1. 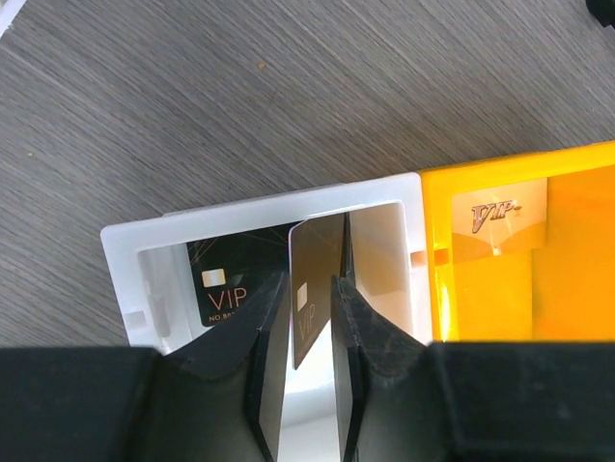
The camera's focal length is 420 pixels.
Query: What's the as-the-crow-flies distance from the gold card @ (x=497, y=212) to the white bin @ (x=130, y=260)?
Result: about 0.197m
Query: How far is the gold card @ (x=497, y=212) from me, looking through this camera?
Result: about 0.240m
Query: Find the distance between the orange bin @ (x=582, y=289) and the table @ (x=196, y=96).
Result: about 0.238m
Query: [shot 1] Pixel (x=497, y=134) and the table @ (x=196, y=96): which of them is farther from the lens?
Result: pixel (x=497, y=134)
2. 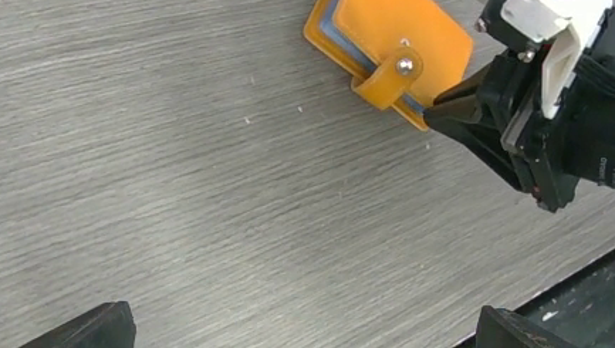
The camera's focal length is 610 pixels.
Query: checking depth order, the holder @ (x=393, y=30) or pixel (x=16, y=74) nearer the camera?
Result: pixel (x=16, y=74)
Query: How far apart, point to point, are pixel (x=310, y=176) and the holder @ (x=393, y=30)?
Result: about 0.099m
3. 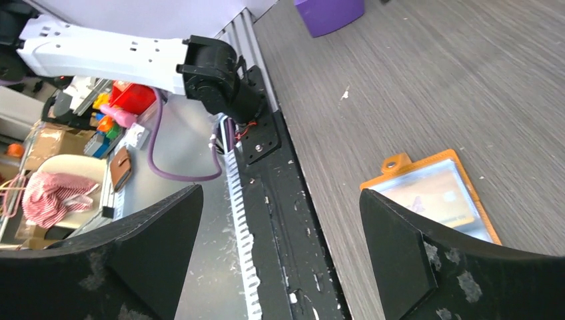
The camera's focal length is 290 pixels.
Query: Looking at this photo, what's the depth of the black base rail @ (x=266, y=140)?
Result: about 0.451m
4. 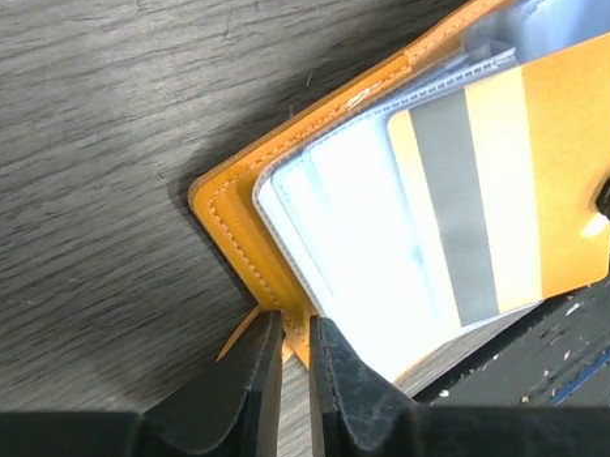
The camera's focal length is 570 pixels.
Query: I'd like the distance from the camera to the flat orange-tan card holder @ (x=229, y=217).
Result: about 0.127m
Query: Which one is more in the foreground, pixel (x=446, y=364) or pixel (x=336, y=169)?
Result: pixel (x=336, y=169)
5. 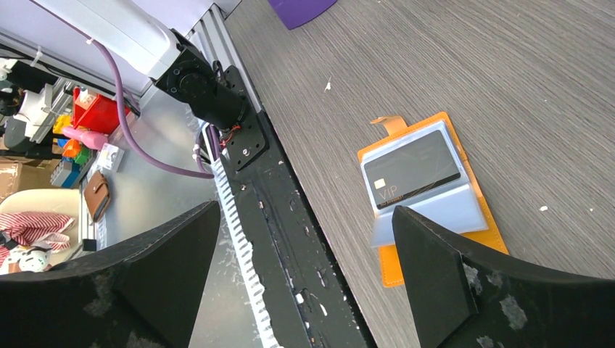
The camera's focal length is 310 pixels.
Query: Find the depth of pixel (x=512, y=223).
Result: about 0.264m
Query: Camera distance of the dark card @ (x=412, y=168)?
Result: about 0.310m
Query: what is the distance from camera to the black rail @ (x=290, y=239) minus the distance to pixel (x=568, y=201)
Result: about 0.146m
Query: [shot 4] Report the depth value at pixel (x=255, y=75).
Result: about 0.127m
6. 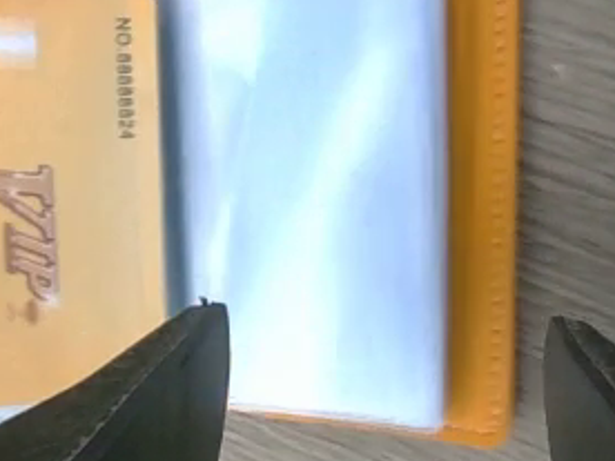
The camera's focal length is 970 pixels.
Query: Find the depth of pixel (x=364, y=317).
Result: about 0.201m
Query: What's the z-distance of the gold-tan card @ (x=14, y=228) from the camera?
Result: about 0.200m
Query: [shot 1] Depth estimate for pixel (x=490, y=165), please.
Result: about 0.168m
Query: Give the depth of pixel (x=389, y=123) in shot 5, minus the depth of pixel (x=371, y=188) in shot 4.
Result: 0.210m
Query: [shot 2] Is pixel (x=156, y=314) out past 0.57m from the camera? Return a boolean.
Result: false
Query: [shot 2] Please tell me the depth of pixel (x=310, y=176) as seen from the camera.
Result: about 0.353m
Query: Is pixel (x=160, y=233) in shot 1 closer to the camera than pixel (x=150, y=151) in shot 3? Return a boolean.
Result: true
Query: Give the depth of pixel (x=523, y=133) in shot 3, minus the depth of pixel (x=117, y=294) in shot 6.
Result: 0.054m
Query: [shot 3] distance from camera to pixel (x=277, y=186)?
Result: about 0.415m
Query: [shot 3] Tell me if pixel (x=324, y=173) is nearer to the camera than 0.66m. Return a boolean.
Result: true
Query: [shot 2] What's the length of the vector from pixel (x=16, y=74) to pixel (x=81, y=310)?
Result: about 0.111m
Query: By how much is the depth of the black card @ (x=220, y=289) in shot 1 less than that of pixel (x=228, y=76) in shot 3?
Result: 0.178m
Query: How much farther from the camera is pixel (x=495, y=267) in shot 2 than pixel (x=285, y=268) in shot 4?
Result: 0.279m
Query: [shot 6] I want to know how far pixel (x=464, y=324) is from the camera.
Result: about 0.195m
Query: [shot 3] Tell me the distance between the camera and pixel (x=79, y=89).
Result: about 1.165m
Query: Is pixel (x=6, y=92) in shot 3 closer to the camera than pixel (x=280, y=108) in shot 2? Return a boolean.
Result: false
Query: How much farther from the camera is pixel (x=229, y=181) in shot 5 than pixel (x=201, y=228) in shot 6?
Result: 0.266m
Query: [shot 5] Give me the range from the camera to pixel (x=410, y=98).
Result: about 0.349m
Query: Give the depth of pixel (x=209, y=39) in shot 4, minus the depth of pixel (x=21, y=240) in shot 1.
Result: -0.094m
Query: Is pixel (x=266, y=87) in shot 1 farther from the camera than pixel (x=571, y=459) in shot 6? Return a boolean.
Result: true
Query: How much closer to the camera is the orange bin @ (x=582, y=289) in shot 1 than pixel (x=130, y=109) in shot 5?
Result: 0.502m
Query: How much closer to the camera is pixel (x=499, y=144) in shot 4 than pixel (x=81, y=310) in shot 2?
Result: 0.144m
